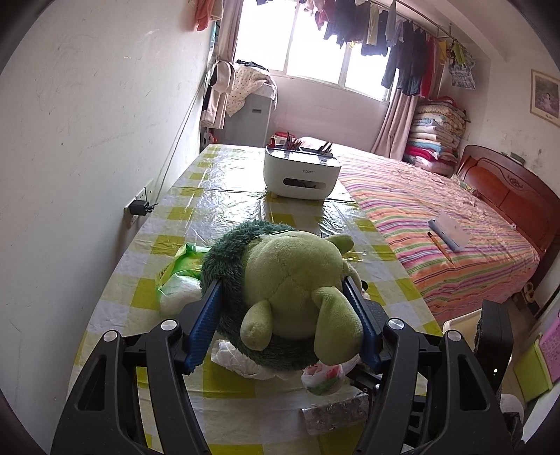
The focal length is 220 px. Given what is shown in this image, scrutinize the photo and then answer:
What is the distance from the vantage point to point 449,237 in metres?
0.530

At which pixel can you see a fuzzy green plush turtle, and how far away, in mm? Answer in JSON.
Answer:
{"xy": [291, 280], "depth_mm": 94}

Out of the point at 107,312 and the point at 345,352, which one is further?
the point at 107,312

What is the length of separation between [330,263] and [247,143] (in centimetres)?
217.6

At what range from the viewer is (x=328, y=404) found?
164mm

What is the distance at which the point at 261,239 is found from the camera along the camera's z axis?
11.9 centimetres

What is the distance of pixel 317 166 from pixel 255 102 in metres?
1.727

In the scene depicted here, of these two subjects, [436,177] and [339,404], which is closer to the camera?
[339,404]

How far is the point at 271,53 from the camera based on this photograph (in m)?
1.957

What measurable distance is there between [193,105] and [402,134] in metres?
2.586

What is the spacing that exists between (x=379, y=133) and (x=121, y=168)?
3090 mm

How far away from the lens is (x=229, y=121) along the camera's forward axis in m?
1.879

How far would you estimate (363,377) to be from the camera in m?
0.149

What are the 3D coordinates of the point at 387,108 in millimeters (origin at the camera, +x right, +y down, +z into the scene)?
(1506, -1709, 2428)

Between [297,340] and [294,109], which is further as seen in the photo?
[294,109]

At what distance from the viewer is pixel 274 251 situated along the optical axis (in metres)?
0.102

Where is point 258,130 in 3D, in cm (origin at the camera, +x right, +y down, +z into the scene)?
(-23.0, -100.0, 200.7)

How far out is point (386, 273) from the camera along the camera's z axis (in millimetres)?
388
